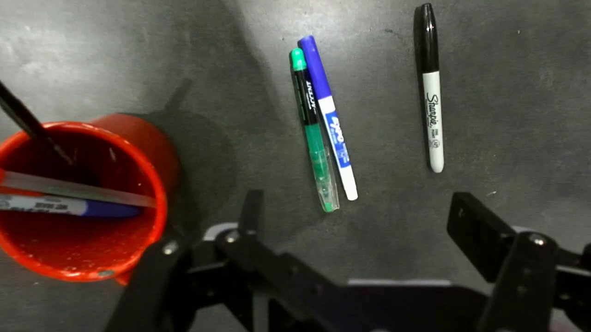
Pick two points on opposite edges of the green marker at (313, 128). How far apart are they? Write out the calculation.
Real size ≈ 13.2 cm
Opposite edges: (295, 48), (332, 211)
Apparent size = √((332 - 295)² + (211 - 48)²) = 167 px
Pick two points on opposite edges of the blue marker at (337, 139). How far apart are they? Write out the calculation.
Real size ≈ 13.6 cm
Opposite edges: (305, 37), (356, 199)
Apparent size = √((356 - 305)² + (199 - 37)²) = 170 px
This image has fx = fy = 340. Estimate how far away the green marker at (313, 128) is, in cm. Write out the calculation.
Depth = focal length × real size / apparent size = 340 × 13.2 / 167 = 26.9 cm
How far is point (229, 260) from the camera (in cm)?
10.4
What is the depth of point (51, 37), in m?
0.228
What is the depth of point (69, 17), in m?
0.226
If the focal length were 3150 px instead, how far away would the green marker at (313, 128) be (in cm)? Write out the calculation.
Depth = focal length × real size / apparent size = 3150 × 13.2 / 167 = 249.0 cm
